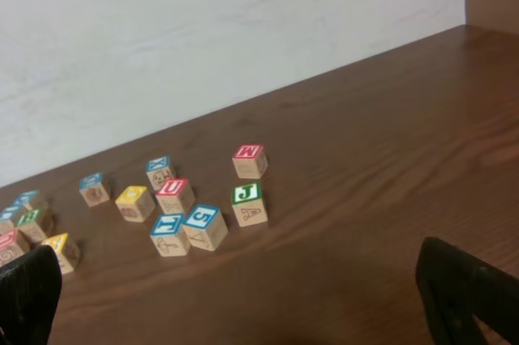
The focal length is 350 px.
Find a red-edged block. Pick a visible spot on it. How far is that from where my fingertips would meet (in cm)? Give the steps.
Where the fingertips would meet: pixel (230, 277), depth ~ 9.5 cm
Red-edged block: pixel (176, 194), depth ~ 39.2 cm
Ahead = object depth - fingertip depth = 39.2 - 9.5 = 29.7 cm
Right of the fingertips ~ -6.2 cm
Down from the fingertips ~ 1.6 cm
Total distance = sqrt(ahead**2 + right**2 + down**2) = sqrt(29.7**2 + (-6.2)**2 + 1.6**2) = 30.4 cm
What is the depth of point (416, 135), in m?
0.405
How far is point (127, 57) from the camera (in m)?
0.566
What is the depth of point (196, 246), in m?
0.349
